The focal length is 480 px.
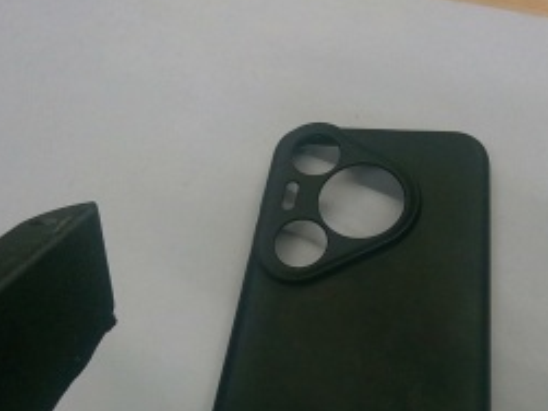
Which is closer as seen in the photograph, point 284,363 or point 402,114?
point 284,363

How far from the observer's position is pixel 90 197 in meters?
0.201

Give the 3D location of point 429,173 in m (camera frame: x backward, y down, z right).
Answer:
(-0.161, -0.011, 0.054)

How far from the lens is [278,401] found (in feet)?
0.439

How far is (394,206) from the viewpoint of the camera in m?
0.164

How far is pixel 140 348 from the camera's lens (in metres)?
0.162

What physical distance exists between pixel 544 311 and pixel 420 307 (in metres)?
0.040

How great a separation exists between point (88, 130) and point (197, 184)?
0.216ft

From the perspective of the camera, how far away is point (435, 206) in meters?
0.155

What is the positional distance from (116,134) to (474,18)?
0.168 metres

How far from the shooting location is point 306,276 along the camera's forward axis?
0.150 m

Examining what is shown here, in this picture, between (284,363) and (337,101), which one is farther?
(337,101)

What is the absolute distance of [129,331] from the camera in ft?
0.544

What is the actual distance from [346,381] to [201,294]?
0.061 metres

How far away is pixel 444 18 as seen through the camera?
0.701 ft

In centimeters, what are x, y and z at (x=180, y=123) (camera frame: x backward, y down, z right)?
(-21.3, -3.6, -4.0)

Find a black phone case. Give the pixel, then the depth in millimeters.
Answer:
(365, 326), 139 millimeters

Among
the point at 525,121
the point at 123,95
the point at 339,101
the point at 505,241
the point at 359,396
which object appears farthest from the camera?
the point at 123,95
